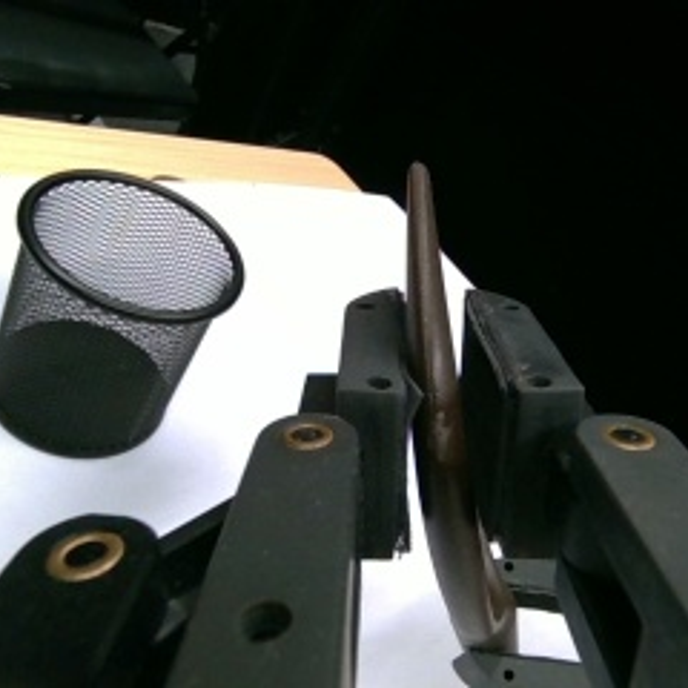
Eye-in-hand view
**How wide is the cup seen at <124, 279> where the fingers would close on it in mm?**
79 mm.

**What size is the cup seen at <124, 279> along its longest edge in mm?**
128 mm.

